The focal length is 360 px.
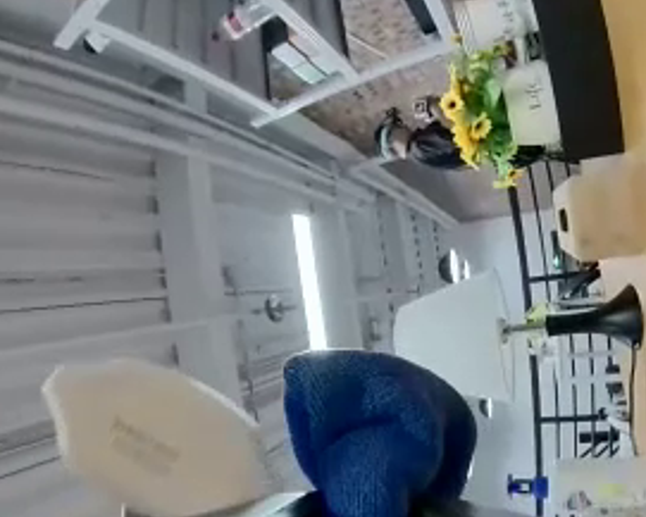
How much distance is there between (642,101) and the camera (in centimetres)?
27.6

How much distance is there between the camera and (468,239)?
180.42 inches

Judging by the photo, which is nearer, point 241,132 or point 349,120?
point 241,132

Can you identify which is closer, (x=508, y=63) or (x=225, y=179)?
(x=508, y=63)

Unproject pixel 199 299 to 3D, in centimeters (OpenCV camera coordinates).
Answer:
(-75.4, 23.2, 215.5)

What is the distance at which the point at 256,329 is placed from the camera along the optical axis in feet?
9.520

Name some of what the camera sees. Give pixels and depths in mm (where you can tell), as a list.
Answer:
- bunched cloth (370, 470): 85 mm
- white bottle (153, 434)

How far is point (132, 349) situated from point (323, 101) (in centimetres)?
216.7

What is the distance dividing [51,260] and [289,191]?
2129 mm

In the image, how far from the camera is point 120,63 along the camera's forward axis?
1.960m

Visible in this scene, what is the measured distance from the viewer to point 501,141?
20.39 inches

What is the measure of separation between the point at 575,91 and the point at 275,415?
10.014ft

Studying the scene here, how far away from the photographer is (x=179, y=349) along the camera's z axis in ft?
7.270

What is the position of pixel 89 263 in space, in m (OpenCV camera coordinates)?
(-1.307, -0.007, 1.889)

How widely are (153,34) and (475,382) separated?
4.615 ft

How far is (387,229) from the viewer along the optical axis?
455.2 cm

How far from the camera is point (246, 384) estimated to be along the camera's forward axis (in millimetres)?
2678

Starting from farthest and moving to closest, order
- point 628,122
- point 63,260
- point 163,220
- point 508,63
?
point 163,220, point 63,260, point 508,63, point 628,122
